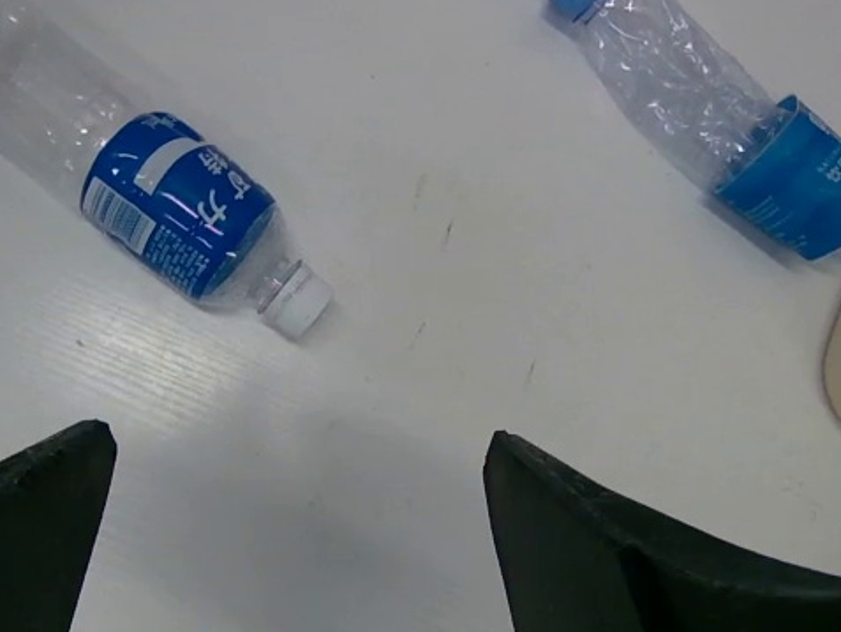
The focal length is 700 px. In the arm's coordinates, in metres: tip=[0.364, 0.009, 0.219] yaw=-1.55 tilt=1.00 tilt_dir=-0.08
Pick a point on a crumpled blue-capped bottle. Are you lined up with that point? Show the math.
Crumpled blue-capped bottle: pixel (721, 101)
Where the gripper would land if lowered straight down: (253, 440)
Gap right in the image ≈ 0.241 m
Gap up in the image ≈ 0.178 m
Image right, in the arm's axes = (cos(yaw), sin(yaw)) = (cos(-1.55), sin(-1.55)) = (0.021, -1.000)
Image up, in the arm's axes = (-sin(yaw), cos(yaw)) = (1.000, 0.021)
Move = gap right × image right + gap up × image up = 0.241 × (0.021, -1.000) + 0.178 × (1.000, 0.021) = (0.183, -0.237) m
New position = tip + move = (0.364, 0.009) + (0.183, -0.237) = (0.547, -0.228) m
Length of the move = √(0.183² + (-0.237)²) = 0.299 m
Lined up (within 0.02 m)? 0.299 ≥ 0.02, so no
